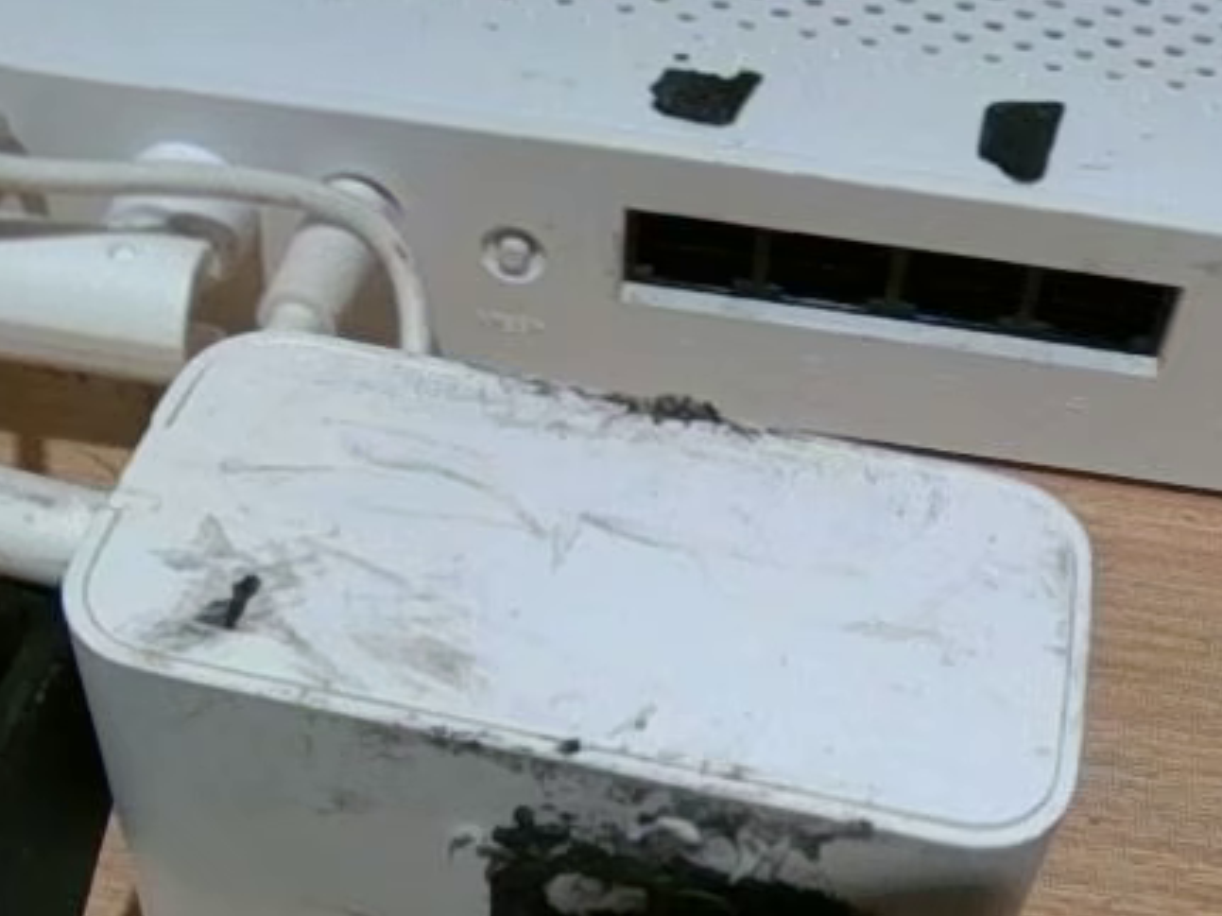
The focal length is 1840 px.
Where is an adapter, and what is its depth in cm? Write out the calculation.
Location: (588, 733)
Edge pixels: (92, 721), (1076, 786)
Span in the image = √((1076 − 92)² + (786 − 721)²) = 986 px
Actual span ≈ 5.0 cm
Distance from the camera = focal length × actual span ÷ span in the image = 1840 × 5.0 ÷ 986 = 9.3 cm
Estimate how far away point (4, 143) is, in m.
0.18
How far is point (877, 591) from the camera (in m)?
0.09
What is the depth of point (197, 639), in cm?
9.1
